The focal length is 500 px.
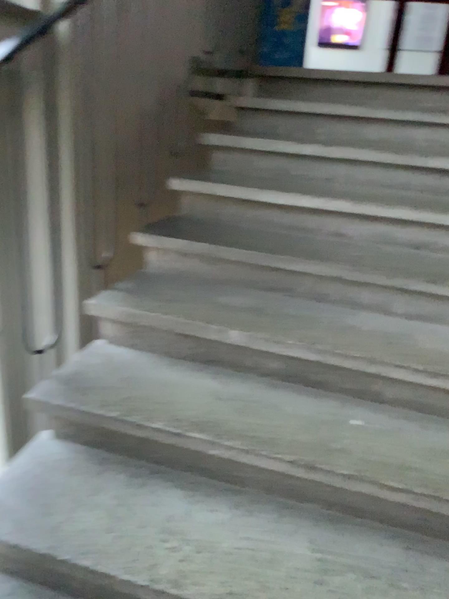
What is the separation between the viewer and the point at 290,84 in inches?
105

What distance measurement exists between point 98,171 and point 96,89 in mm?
341

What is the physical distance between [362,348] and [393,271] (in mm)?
359

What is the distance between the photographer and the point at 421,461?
4.03ft

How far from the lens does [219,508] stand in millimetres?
1250

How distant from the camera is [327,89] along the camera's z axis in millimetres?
2625

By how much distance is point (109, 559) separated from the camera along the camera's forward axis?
1093mm

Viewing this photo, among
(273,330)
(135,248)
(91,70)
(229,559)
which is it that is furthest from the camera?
(135,248)

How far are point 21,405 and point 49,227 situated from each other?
78 cm

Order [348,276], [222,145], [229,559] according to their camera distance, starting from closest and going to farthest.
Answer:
[229,559], [348,276], [222,145]

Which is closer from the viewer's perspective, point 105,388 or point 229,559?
point 229,559

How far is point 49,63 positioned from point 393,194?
56.1 inches

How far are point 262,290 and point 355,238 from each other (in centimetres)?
43

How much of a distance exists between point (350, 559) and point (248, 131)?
6.14 ft

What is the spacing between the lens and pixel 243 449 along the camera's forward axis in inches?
49.1

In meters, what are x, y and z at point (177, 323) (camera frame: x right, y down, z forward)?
(-0.14, 0.09, 1.52)

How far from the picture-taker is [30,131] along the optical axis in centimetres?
183

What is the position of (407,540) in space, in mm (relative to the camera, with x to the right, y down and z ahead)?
(439, 593, 1189)

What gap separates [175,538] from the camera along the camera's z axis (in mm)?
1151

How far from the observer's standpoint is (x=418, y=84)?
8.18ft

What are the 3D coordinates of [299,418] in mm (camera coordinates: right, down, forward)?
(208, 346, 1363)

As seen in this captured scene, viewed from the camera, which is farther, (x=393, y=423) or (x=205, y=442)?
(x=393, y=423)

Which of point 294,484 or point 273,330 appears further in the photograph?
point 273,330
